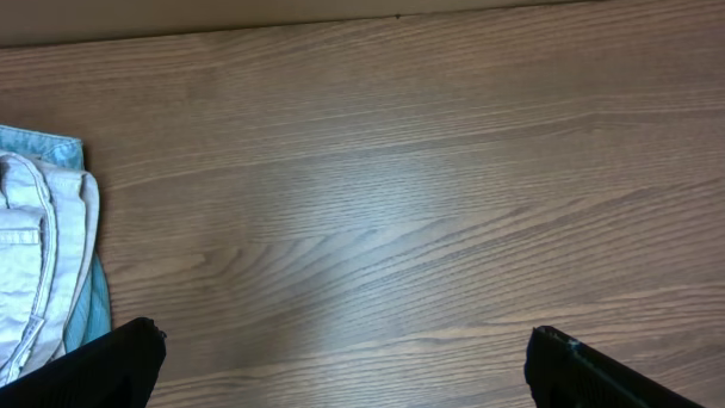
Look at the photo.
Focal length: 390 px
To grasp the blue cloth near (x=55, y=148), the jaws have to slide left.
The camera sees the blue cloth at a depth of 0.370 m.
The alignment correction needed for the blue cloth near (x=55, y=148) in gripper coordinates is 0.280 m left and 0.044 m down.
